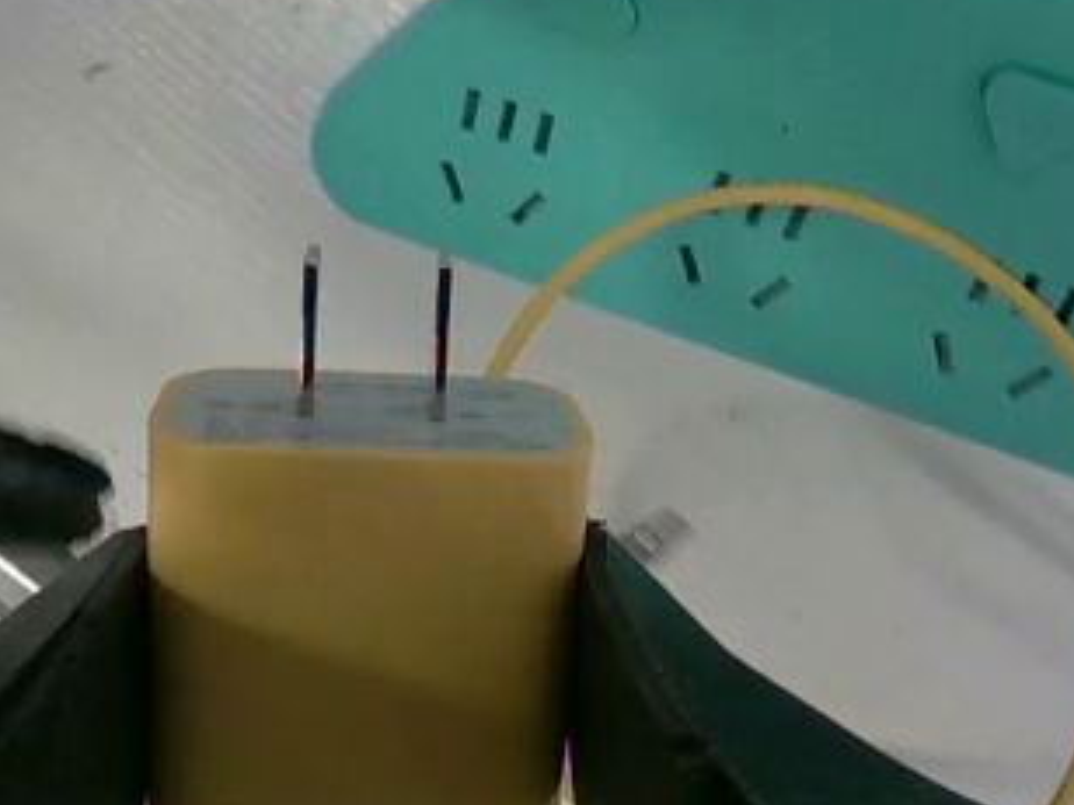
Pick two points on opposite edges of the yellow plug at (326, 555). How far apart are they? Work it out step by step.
Physical size ≈ 4.0 cm
Edge pixels: (151, 555), (580, 555)
Size in the image = 580 - 151 = 429 px
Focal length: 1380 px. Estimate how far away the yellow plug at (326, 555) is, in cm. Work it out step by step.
Depth = focal length × physical size / size in the image = 1380 × 4.0 / 429 = 12.9 cm
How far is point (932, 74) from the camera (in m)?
0.192
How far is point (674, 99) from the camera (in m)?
0.208
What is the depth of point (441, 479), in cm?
12.5
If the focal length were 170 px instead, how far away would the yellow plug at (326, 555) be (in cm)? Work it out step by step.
Depth = focal length × physical size / size in the image = 170 × 4.0 / 429 = 1.6 cm
